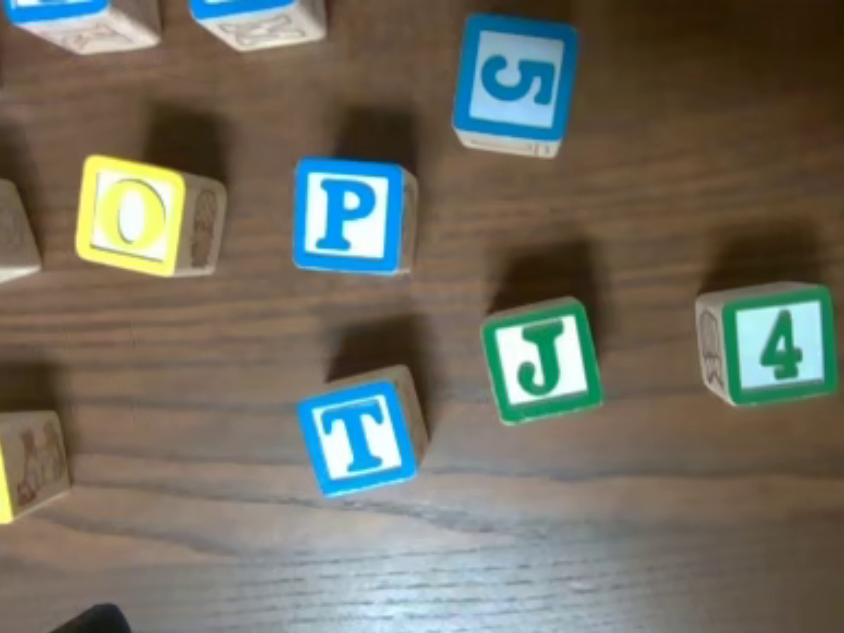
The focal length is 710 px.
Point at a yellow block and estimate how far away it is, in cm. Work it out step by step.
Pixel: (134, 193)
Edges: (120, 266), (140, 165)
Size in pixels = sqrt((140 - 120)^2 + (266 - 165)^2) = 103 px
Real size: about 2.9 cm
Depth = focal length * real size / size in pixels = 710 * 2.9 / 103 = 20.0 cm
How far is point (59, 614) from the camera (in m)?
0.258
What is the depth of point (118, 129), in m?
0.226
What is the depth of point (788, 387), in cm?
19.6
